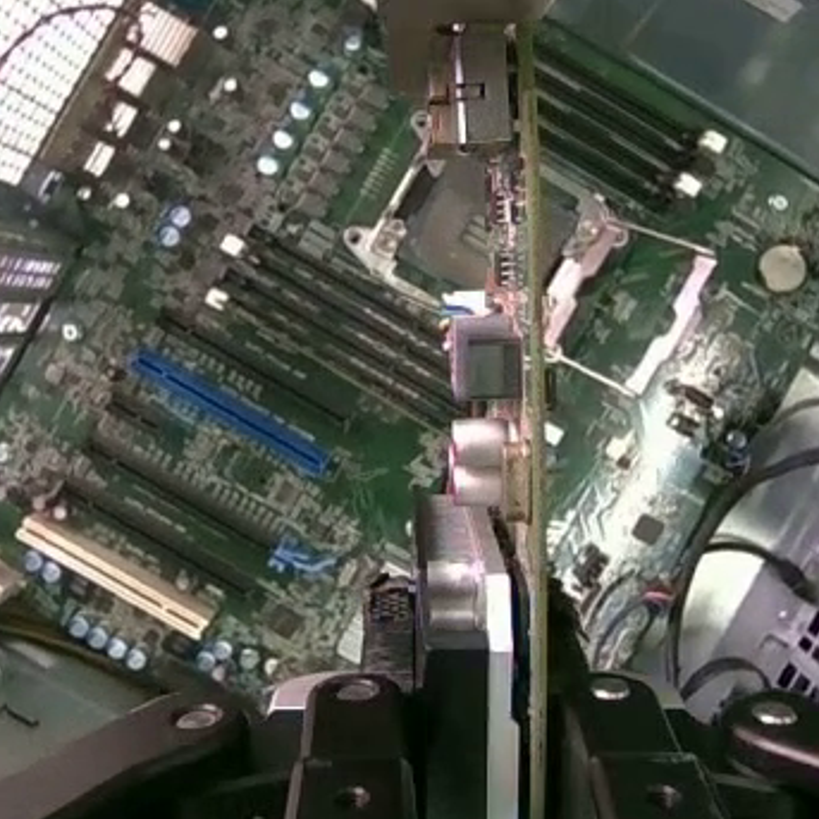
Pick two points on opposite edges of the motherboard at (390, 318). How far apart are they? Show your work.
Actual size ≈ 30.3 cm
Edges: (196, 667), (553, 27)
Size in pixels = √((553 - 196)² + (667 - 27)²) = 733 px
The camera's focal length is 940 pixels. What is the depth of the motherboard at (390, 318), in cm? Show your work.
Distance = focal length · actual size / size in pixels = 940 · 30.3 / 733 = 38.9 cm
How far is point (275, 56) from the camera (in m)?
0.389
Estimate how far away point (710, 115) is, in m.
0.388
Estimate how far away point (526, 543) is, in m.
0.125
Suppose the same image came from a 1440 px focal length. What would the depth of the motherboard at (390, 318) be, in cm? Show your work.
Distance = focal length · actual size / size in pixels = 1440 · 30.3 / 733 = 59.5 cm
